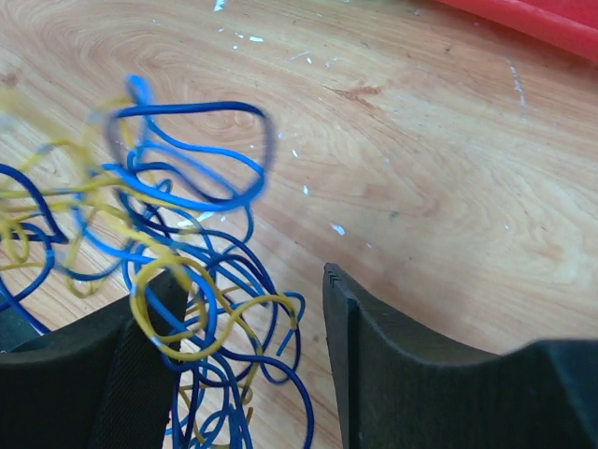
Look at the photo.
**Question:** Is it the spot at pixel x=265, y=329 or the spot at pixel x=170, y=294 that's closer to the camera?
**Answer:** the spot at pixel x=170, y=294

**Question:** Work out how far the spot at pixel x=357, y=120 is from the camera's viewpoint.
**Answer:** roughly 20 cm

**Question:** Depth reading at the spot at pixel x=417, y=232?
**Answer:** roughly 18 cm

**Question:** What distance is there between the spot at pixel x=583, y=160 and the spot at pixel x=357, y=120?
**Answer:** roughly 10 cm

